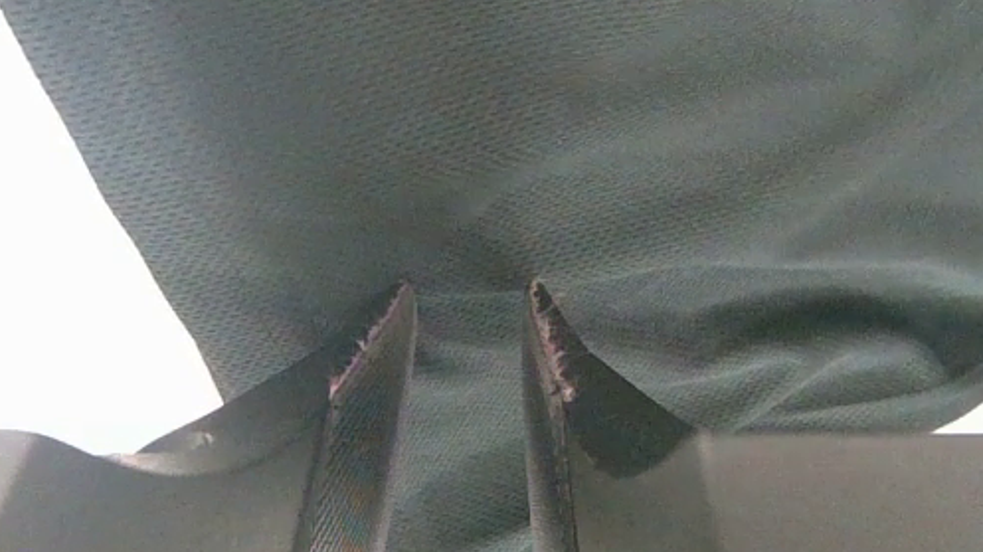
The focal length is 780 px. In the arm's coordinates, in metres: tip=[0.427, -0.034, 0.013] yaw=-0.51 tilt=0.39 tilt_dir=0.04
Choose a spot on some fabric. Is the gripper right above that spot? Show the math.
Fabric: pixel (651, 22)
Where the gripper would land: (460, 293)
Error right in the image ≈ 0.031 m
Error up in the image ≈ 0.053 m
Image right, in the arm's axes = (cos(yaw), sin(yaw)) = (cos(-0.51), sin(-0.51)) = (0.873, -0.488)
Image up, in the arm's axes = (-sin(yaw), cos(yaw)) = (0.488, 0.873)
Move = error right * image right + error up * image up = 0.031 * (0.873, -0.488) + 0.053 * (0.488, 0.873) = (0.053, 0.031) m
Goal = tip + move = (0.427, -0.034) + (0.053, 0.031) = (0.480, -0.003) m
Length of the move = sqrt(0.053^2 + 0.031^2) = 0.061 m
Lined up (within 0.02 m)? 0.061 >= 0.02, so no
